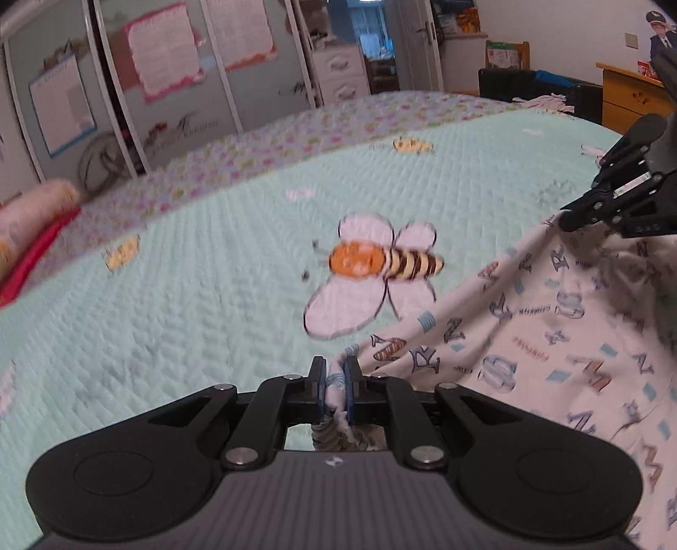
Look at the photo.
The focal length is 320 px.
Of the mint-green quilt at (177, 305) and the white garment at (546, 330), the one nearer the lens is the white garment.
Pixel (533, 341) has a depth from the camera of 17cm.
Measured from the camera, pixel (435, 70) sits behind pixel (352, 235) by 167cm.
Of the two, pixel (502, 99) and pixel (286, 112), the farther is pixel (286, 112).
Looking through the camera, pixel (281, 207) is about 45cm away.
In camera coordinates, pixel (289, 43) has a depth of 168cm.
